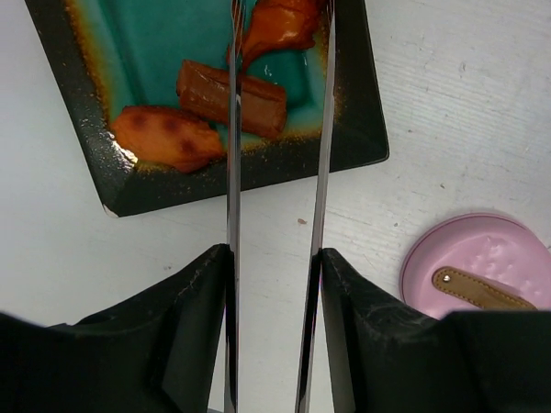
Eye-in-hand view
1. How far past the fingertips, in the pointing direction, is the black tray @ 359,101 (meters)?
The black tray @ 359,101 is 0.119 m ahead.
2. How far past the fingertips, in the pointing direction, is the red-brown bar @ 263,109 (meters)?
The red-brown bar @ 263,109 is 0.120 m ahead.
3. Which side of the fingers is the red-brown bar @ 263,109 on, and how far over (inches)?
From here, 0.4 in to the left.
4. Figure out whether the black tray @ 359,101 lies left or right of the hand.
Pretty sure it's right.
